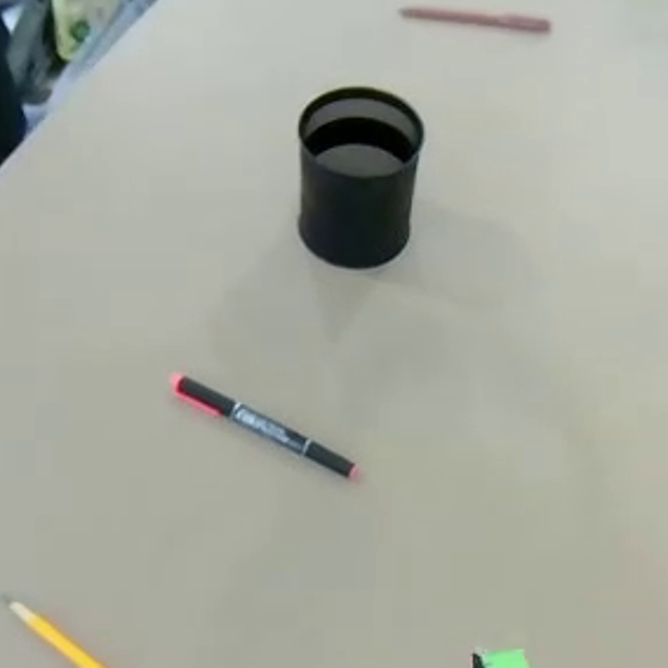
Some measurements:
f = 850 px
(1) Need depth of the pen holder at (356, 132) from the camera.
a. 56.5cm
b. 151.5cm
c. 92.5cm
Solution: a.
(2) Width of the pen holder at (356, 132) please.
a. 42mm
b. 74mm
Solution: b.
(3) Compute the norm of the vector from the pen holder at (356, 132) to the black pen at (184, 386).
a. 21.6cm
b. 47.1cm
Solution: a.
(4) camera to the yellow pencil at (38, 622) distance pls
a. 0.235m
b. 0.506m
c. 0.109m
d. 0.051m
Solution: b.
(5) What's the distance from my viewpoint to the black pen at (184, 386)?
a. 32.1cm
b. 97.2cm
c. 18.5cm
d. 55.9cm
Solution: d.
